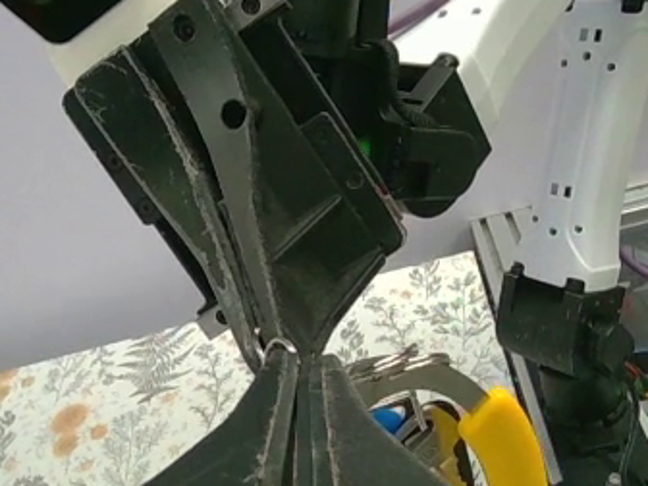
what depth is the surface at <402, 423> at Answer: approximately 193 mm
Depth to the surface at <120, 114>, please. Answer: approximately 226 mm
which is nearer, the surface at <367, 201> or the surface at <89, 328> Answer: the surface at <367, 201>
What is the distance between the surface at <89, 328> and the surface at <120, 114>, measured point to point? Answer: approximately 805 mm
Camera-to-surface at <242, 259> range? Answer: approximately 189 mm
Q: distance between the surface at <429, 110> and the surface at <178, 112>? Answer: approximately 164 mm
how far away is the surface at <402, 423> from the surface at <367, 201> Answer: approximately 76 mm
